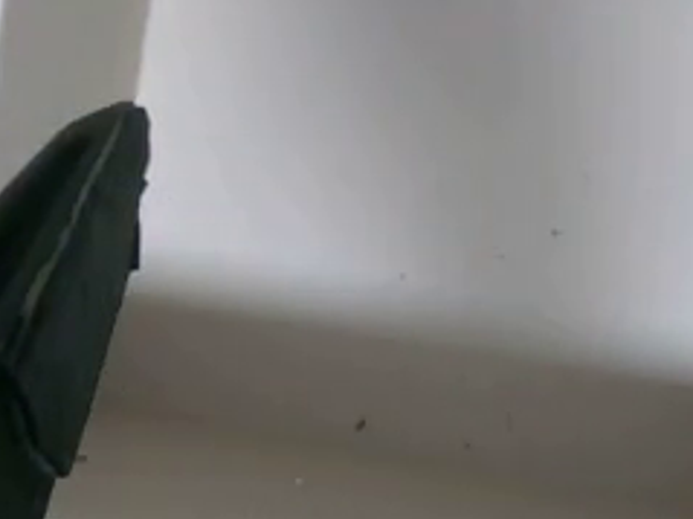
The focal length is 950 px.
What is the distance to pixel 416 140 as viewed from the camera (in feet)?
1.501

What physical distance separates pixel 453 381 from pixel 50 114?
221mm

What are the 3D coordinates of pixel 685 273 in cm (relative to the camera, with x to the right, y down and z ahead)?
(16.2, 0.7, 44.0)

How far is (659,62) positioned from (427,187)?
0.414ft

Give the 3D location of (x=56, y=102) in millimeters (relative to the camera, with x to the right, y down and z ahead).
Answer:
(-114, -63, 383)

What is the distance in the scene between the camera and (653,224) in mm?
441

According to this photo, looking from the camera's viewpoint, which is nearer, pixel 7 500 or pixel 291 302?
pixel 7 500

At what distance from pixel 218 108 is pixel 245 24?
1.70 inches

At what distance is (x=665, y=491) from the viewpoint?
445 millimetres

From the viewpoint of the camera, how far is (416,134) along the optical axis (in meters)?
0.457

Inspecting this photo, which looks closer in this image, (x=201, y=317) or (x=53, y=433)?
(x=53, y=433)

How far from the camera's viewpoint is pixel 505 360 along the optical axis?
45.9 cm

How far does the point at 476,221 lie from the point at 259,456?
0.148 metres

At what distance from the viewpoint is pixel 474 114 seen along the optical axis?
1.480ft

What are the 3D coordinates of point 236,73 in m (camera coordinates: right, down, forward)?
(-0.053, -0.092, 0.466)

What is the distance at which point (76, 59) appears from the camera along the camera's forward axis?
0.396 meters

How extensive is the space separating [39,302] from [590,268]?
1.259ft

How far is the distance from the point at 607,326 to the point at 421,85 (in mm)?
146

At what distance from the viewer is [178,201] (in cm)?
47.7

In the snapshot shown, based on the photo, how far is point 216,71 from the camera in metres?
0.466

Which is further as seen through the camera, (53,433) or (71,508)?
(71,508)
